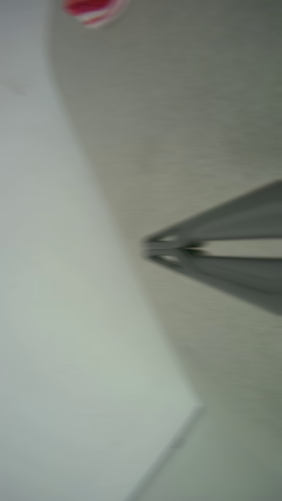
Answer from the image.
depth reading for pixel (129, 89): 220 millimetres
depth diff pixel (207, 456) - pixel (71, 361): 203 millimetres
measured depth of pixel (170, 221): 271 millimetres
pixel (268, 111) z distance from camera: 137 millimetres
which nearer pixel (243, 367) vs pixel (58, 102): pixel (243, 367)
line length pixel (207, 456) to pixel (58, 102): 1413 millimetres
